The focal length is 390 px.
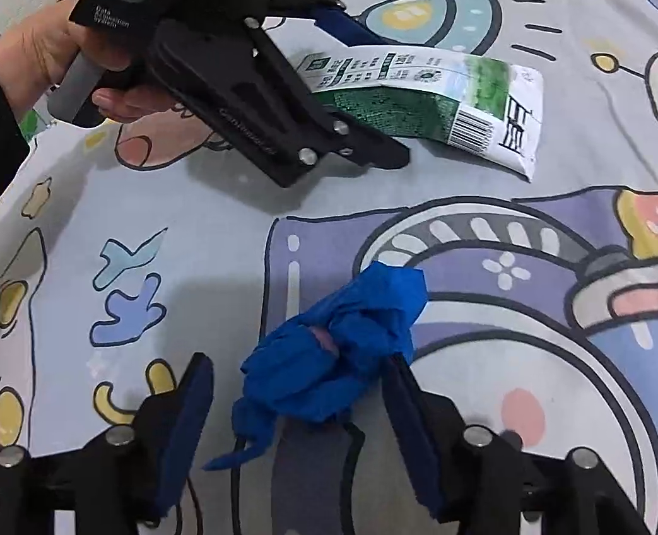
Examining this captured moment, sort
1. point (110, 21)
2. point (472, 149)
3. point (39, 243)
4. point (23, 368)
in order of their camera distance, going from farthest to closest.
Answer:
point (39, 243) → point (23, 368) → point (472, 149) → point (110, 21)

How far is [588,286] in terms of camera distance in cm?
13.0

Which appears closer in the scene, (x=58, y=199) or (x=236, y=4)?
(x=236, y=4)

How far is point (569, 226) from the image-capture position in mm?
145

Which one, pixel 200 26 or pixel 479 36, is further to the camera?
pixel 479 36

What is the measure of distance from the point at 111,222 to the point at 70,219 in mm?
62

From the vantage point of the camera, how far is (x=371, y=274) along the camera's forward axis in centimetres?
13.1

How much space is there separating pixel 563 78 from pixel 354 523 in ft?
0.861

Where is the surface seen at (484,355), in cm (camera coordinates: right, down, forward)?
(5.8, 3.2, 13.2)

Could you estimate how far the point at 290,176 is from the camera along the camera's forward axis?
0.150 m

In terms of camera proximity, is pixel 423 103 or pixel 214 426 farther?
pixel 423 103

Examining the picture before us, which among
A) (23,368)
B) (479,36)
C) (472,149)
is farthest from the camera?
(479,36)

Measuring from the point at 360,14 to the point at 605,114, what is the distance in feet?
0.773

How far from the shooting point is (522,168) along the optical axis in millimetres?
163

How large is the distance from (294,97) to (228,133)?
0.031 m

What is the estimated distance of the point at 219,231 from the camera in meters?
0.202

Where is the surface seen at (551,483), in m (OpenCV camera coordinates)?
(0.051, 0.048, 0.066)

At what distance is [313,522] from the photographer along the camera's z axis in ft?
0.380

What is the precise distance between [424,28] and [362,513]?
0.319 metres

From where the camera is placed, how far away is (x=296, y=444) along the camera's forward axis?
13.4cm

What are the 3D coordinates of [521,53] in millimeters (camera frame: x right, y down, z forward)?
(138, -147, 217)

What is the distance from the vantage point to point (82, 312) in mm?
203

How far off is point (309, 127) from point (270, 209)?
0.061 metres
